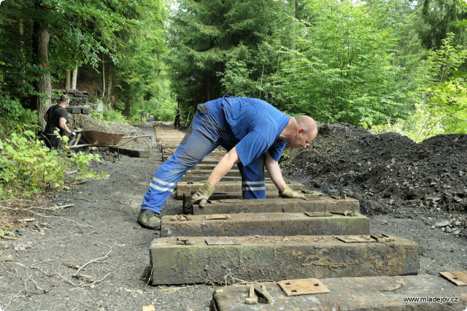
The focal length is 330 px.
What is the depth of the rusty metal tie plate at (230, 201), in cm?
337.5
